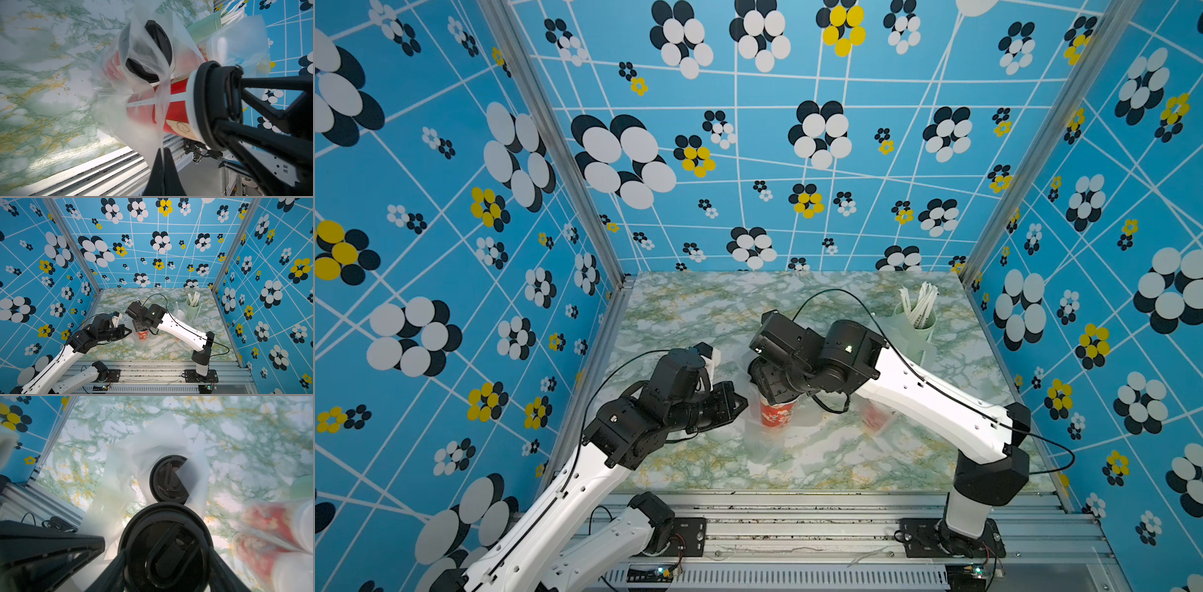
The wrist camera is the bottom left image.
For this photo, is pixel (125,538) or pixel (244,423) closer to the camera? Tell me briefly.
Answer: Going with pixel (125,538).
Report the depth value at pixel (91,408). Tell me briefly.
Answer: Maybe 0.398 metres.
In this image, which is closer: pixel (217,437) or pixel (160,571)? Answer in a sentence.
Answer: Pixel (160,571) is the nearer one.
